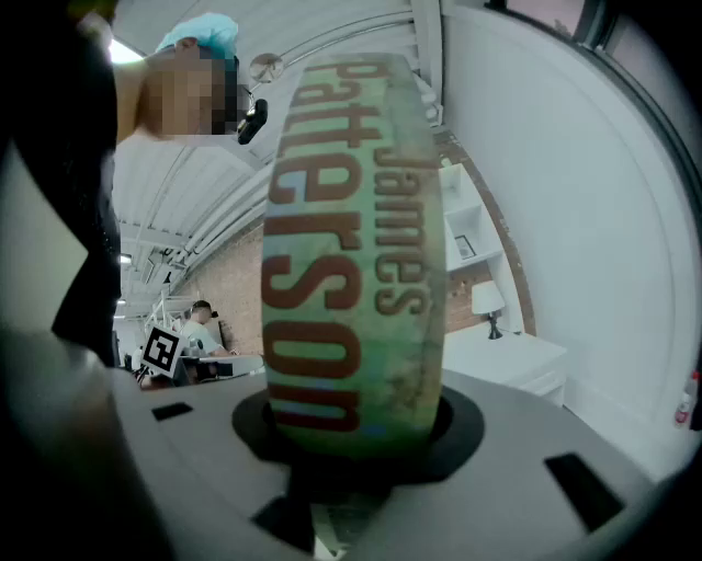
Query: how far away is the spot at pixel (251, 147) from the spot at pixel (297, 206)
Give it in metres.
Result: 2.02
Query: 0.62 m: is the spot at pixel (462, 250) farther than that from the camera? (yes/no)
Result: Yes
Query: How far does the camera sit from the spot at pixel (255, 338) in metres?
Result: 1.70
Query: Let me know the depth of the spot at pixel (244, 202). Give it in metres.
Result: 1.50
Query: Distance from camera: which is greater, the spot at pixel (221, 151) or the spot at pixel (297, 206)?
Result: spot at pixel (221, 151)
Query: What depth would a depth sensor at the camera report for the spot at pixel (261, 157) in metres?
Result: 1.40
